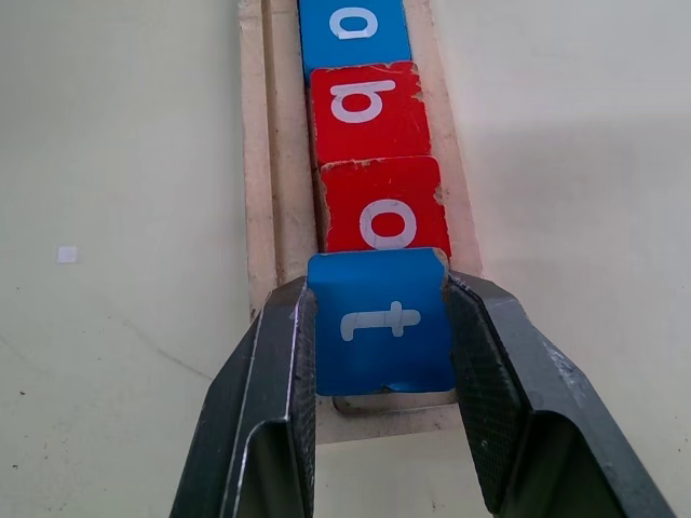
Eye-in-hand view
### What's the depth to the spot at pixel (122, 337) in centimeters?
It's 11.0 cm away.

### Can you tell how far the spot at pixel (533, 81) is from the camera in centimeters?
The depth is 13.3 cm.

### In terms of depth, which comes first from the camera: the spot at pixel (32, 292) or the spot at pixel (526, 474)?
It's the spot at pixel (526, 474).

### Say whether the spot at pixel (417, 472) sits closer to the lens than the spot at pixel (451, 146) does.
Yep.

